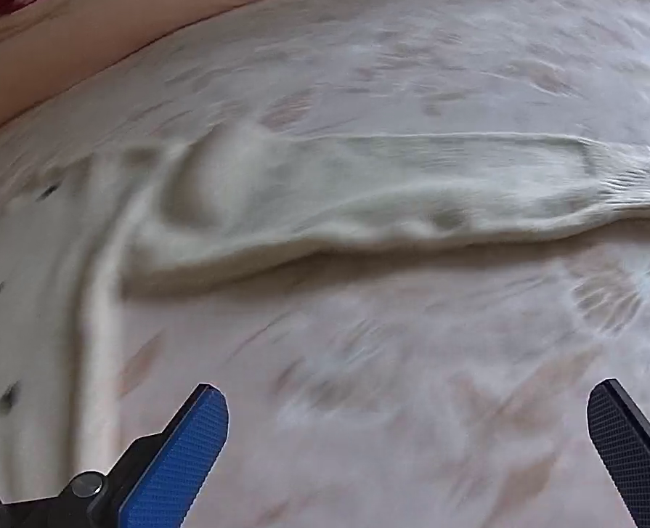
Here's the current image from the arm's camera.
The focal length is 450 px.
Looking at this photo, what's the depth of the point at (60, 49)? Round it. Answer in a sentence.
The camera is 0.72 m from the point at (60, 49).

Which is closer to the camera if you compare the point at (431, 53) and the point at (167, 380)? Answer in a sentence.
The closer one is the point at (167, 380).

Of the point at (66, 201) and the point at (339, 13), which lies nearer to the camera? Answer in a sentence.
The point at (66, 201) is the nearer one.

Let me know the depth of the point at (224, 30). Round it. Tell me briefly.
Estimated at 0.72 m.

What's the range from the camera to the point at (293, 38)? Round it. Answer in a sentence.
The camera is 0.60 m from the point at (293, 38).

